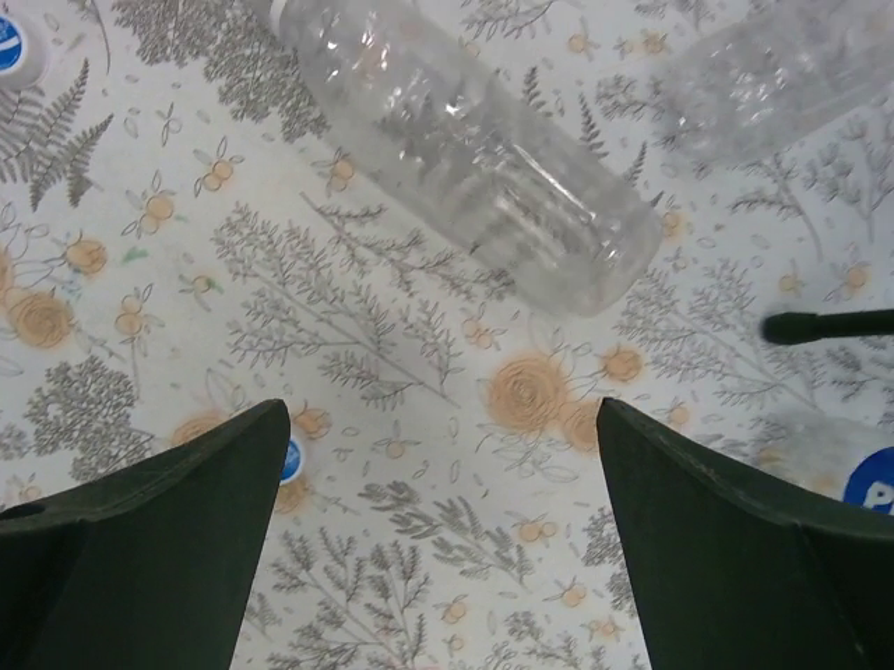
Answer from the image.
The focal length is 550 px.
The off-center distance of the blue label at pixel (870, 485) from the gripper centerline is 7 inches to the right.
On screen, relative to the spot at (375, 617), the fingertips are higher.
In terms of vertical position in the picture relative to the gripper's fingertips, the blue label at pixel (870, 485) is further down.
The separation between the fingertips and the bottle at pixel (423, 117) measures 7 inches.
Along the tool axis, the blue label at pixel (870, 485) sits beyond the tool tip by 1 inch.
